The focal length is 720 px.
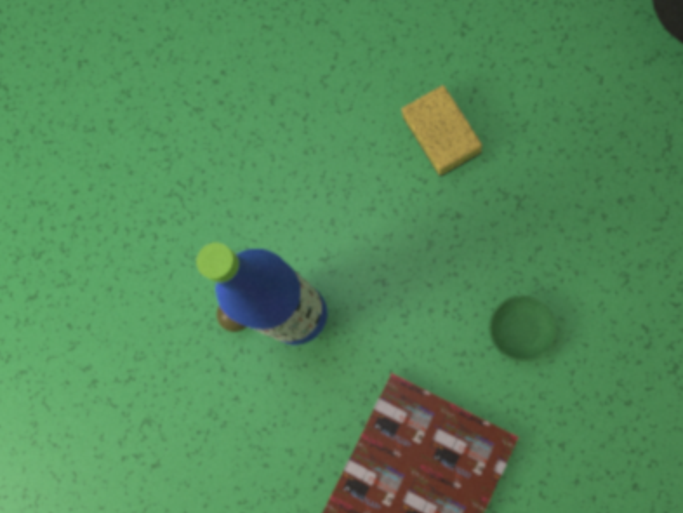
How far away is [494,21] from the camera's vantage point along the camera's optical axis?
932 millimetres

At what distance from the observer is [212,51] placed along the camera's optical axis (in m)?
0.987

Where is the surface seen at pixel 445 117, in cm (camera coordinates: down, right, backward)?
(-17.2, 13.0, -88.1)

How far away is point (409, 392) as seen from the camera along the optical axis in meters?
0.831

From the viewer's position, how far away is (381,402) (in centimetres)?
83.4

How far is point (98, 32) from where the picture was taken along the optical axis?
102.1 centimetres

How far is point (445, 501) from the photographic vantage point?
31.38 inches

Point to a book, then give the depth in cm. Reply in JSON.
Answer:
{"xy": [407, 505], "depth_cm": 80.3}

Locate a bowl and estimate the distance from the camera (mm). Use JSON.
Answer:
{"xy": [522, 329], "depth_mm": 834}

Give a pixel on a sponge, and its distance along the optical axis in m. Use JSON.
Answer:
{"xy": [442, 131], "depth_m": 0.878}

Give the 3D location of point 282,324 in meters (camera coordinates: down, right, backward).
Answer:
(0.069, -0.058, -0.733)

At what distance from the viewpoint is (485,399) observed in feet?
2.712

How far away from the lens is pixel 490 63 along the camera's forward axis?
0.920m
